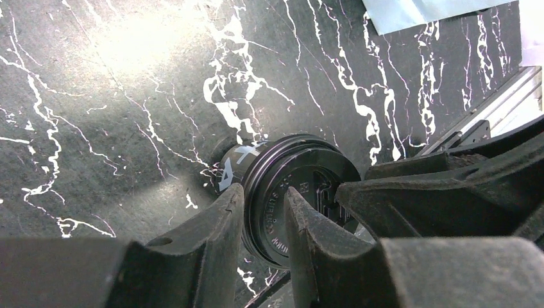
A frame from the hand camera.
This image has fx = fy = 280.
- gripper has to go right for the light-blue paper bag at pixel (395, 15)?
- Yes
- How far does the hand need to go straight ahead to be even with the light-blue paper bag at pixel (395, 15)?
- Approximately 20.5 cm
